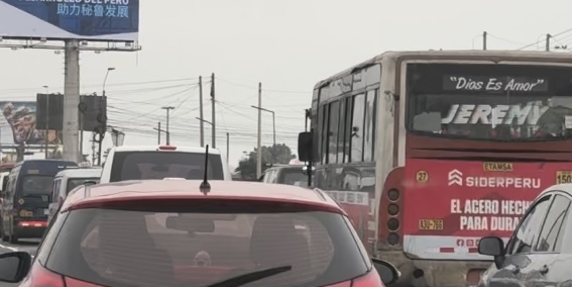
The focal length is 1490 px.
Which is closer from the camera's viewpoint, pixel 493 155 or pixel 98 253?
pixel 98 253

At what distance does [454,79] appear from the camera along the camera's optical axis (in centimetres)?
1698

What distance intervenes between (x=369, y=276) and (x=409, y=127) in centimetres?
1106

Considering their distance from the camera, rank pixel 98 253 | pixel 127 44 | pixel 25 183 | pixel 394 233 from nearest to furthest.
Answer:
pixel 98 253 < pixel 394 233 < pixel 25 183 < pixel 127 44

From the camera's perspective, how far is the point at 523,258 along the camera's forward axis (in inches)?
432

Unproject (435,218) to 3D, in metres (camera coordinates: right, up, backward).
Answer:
(1.67, -0.84, -16.82)

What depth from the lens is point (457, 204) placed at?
55.3ft

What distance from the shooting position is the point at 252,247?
578 centimetres

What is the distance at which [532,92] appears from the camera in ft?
56.2

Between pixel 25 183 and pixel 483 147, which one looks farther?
pixel 25 183

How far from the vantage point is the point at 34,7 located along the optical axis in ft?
216

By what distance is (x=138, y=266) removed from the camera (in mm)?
5651

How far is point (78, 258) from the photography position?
224 inches

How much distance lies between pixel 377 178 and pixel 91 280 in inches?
452

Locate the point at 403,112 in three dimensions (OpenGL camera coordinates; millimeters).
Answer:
(1309, 345, -16791)

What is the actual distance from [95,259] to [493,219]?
1164 cm

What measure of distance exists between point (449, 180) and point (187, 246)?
37.0 feet

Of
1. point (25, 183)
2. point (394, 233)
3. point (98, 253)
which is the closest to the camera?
point (98, 253)

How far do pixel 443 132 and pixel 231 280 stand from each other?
11.5 meters

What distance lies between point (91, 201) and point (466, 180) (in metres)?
11.3

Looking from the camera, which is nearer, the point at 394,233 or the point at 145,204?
the point at 145,204

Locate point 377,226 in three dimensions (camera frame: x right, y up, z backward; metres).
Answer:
(1.03, -0.93, -16.77)

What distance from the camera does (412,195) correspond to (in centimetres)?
1680
